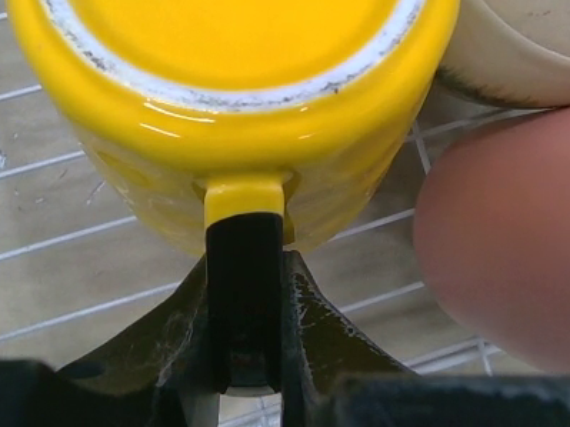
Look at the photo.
**Report the depth value at point <469, 300>. Tell me briefly.**
Looking through the camera, point <469, 300> is about 17.8 centimeters away.

**what depth is point <283, 76> at
Tell me briefly.**
Point <283, 76> has a depth from the camera of 8.7 centimeters.

**Of point <272, 274> and point <442, 179>, which is a longer way from the camera? Tell me briefly.**
Of point <272, 274> and point <442, 179>, the more distant from the viewpoint is point <442, 179>.

